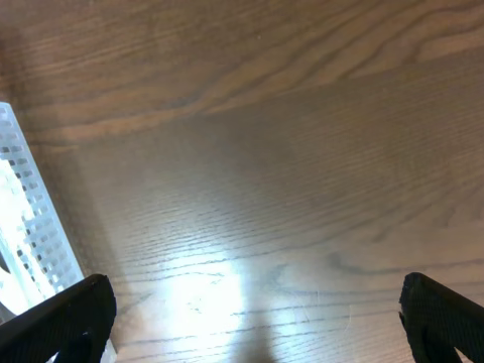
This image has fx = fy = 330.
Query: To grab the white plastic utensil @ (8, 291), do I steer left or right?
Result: Left
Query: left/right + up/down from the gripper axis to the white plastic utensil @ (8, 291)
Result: 0.277 m to the left, 0.198 m down
